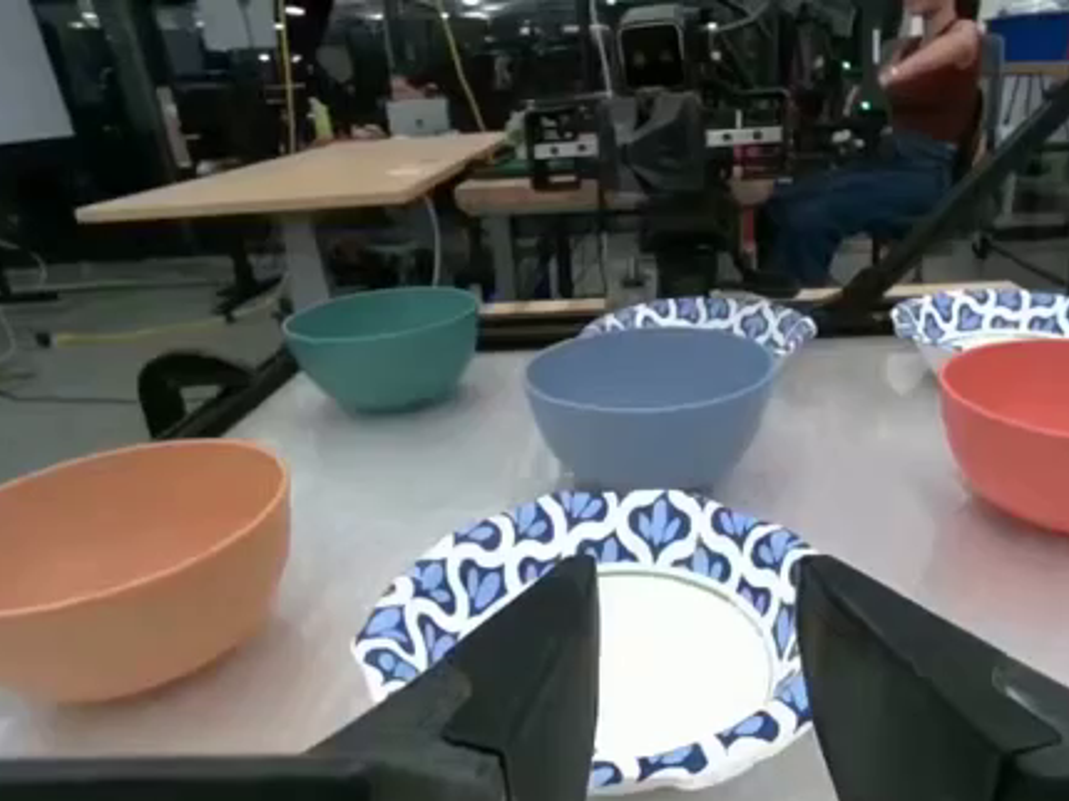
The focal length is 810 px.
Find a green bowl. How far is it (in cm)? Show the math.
Pixel: (379, 344)
Opposite edges: (296, 358), (475, 341)
Apparent span = √((475 - 296)² + (358 - 341)²) = 180 px
Physical span ≈ 13.1 cm
Distance from the camera = focal length · physical span / apparent span = 810 · 13.1 / 180 = 59.0 cm
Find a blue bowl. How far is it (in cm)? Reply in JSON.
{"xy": [689, 374], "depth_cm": 51.7}
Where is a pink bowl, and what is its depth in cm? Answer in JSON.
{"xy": [21, 588], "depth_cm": 35.8}
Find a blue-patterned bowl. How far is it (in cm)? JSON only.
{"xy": [704, 558], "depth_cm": 38.0}
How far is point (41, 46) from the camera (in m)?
3.725
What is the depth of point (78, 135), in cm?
389.5
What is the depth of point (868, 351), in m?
0.728
